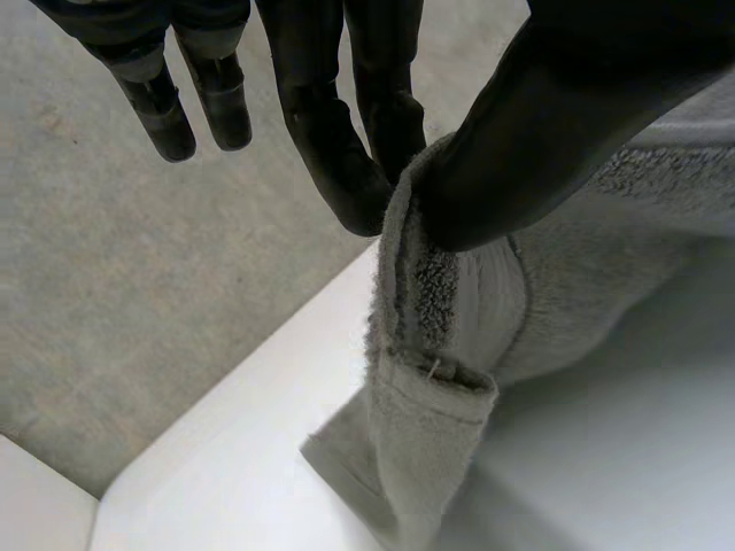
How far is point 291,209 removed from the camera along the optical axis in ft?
2.298

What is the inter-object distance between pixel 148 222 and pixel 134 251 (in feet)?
0.149

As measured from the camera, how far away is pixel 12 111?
21.23 inches

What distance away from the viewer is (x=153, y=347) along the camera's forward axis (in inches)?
25.49

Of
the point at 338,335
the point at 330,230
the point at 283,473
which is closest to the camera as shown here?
the point at 283,473

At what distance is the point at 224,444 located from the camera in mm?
524

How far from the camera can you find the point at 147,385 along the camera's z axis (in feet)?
2.140

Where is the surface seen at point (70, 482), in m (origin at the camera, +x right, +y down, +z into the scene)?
(-0.409, 0.279, 0.613)

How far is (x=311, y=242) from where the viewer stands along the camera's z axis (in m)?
0.723

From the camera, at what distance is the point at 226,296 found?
0.680 meters

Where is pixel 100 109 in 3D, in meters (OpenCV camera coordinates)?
(-0.346, -0.219, 0.576)

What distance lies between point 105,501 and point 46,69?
0.565 meters

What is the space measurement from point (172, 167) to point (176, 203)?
0.050 metres

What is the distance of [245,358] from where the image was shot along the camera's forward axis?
70.3cm

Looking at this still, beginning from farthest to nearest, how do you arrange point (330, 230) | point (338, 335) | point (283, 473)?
1. point (330, 230)
2. point (338, 335)
3. point (283, 473)

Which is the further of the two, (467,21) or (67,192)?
(467,21)

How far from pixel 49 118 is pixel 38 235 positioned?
14.7cm

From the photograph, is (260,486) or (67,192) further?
(67,192)

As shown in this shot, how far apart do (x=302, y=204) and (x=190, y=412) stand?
1.170 feet

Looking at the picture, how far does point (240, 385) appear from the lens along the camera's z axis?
0.635 meters

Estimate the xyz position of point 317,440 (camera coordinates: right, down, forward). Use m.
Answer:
(-0.048, 0.150, 0.420)

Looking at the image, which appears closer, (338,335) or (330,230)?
(338,335)

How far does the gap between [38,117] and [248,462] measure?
48.9 centimetres
